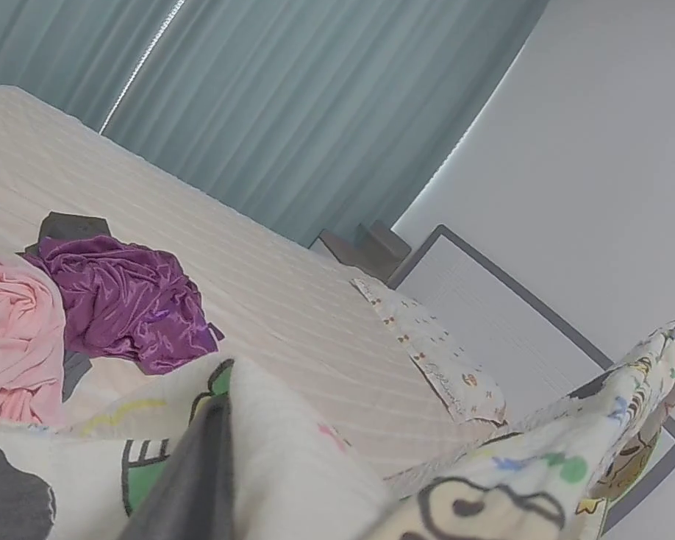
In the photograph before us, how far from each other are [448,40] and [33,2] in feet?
6.413

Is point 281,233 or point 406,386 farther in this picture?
point 281,233

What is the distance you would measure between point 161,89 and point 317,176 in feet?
2.871

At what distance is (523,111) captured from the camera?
6.263 ft

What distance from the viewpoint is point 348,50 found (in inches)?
62.43

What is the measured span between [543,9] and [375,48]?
126.4 cm

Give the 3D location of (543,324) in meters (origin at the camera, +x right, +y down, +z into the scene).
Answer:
(0.827, 0.235, 1.512)

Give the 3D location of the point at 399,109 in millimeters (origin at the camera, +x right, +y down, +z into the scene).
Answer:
(348, -811, 1885)

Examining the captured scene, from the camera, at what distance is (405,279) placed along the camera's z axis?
206.7 centimetres

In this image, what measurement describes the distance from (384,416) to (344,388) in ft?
0.408

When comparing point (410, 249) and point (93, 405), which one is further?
point (410, 249)

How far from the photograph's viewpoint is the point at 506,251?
5.747 feet

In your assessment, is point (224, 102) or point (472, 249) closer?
point (224, 102)

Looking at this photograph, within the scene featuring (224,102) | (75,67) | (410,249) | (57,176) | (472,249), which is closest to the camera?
(57,176)

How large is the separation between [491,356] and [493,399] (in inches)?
10.03

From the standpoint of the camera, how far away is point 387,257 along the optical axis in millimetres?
2133

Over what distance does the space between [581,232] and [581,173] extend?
0.280 metres

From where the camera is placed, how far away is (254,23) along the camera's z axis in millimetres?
1341

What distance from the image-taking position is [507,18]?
186.0 cm

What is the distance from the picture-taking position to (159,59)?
1253 mm

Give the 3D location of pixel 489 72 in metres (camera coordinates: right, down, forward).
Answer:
(0.927, -1.083, 2.007)

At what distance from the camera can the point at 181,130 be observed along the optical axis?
1459 mm

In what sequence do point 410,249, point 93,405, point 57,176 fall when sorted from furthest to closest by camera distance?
1. point 410,249
2. point 57,176
3. point 93,405
